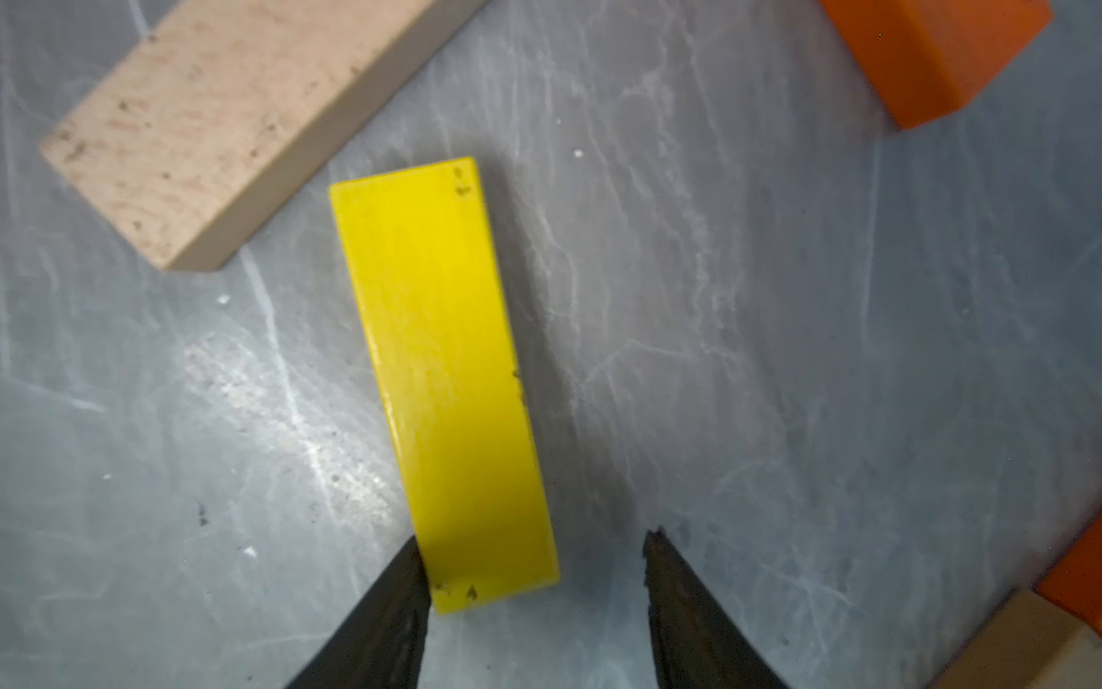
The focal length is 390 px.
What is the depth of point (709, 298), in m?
0.103
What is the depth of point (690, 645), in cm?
6.7
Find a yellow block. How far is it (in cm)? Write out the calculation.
Pixel: (411, 216)
Opposite edges: (401, 171), (495, 599)
Apparent size = sqrt((495 - 401)^2 + (599 - 171)^2) = 438 px
Real size ≈ 9.0 cm
Depth = focal length * real size / apparent size = 390 * 9.0 / 438 = 8.0 cm
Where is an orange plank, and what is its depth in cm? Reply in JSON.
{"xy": [931, 49], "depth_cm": 8.6}
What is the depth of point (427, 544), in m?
0.087
